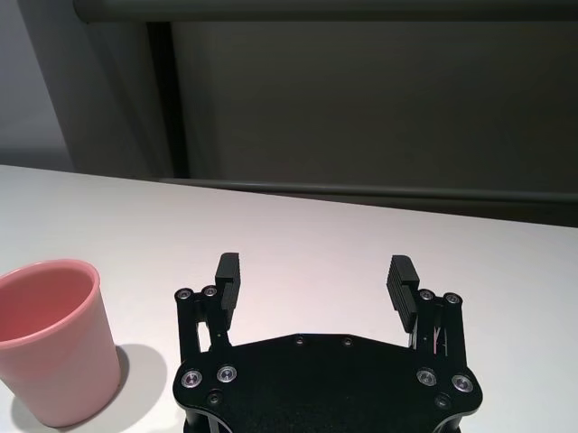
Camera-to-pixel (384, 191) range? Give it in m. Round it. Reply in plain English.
Maybe 0.77 metres.
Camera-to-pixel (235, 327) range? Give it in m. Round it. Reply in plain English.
Its depth is about 0.28 metres.
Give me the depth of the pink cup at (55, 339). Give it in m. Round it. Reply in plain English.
Roughly 0.18 metres.
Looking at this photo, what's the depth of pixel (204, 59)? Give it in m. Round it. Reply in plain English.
0.85 metres.
